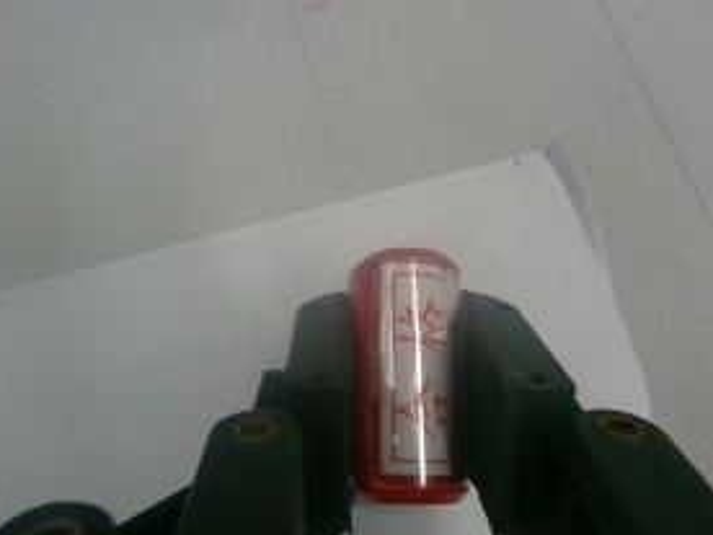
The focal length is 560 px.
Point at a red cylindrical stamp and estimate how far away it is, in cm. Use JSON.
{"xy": [404, 290], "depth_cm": 9.3}
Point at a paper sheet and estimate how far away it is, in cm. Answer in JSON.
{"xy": [130, 345], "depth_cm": 13.5}
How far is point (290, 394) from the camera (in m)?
0.074
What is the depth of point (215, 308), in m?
0.138
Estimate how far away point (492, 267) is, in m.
0.143
